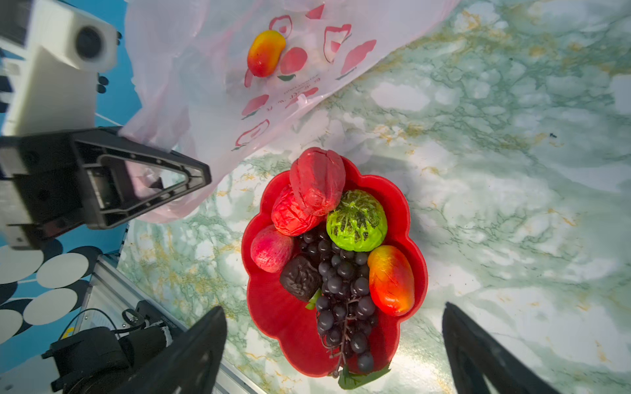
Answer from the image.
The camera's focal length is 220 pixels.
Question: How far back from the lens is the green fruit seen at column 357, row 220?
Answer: 0.244 meters

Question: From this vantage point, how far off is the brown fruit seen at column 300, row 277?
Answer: 0.283 meters

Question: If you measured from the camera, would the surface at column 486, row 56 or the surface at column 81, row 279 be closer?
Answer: the surface at column 486, row 56

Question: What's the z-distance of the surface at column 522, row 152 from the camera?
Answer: 0.258 meters

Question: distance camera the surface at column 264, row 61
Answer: 0.396 meters

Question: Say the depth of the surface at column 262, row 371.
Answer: 0.344 meters

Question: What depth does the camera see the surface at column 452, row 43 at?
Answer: 0.304 meters

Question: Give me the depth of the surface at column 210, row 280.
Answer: 0.409 meters

